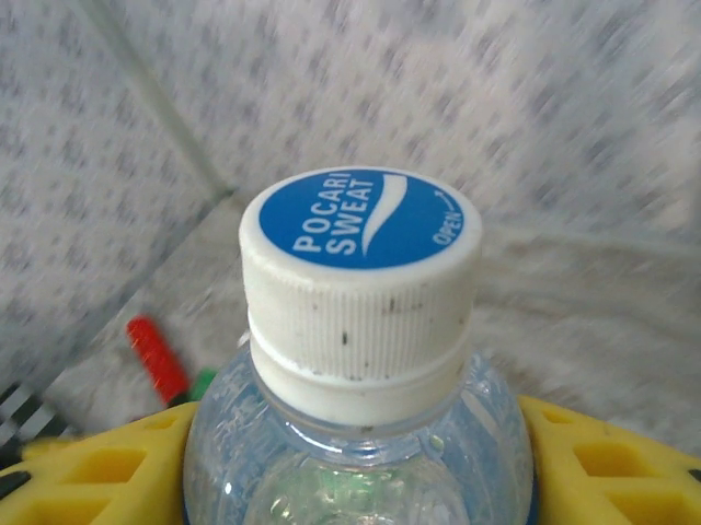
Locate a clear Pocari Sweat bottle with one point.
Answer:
[362, 273]

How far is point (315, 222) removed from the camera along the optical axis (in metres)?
0.070

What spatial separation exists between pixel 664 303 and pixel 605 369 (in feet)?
0.337

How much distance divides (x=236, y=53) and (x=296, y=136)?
0.149 metres

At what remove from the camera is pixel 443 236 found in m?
0.067

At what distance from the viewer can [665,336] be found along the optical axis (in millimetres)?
422

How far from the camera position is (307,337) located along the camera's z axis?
0.208 ft

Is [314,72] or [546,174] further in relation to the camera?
[314,72]

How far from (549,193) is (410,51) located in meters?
0.250

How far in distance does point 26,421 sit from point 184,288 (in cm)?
28.0

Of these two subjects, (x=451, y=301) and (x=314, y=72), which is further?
(x=314, y=72)

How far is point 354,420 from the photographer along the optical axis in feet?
0.228

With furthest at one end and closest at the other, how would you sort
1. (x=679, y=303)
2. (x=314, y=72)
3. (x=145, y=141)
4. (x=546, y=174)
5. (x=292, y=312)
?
(x=145, y=141) → (x=314, y=72) → (x=546, y=174) → (x=679, y=303) → (x=292, y=312)

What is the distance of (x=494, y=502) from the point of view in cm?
7.2

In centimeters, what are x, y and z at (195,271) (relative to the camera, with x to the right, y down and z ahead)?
(-27.6, 1.6, 75.3)

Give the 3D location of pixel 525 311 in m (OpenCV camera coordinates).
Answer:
(0.200, 0.056, 0.492)

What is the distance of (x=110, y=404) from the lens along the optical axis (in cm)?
60.3

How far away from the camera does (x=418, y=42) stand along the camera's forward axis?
1.591 ft
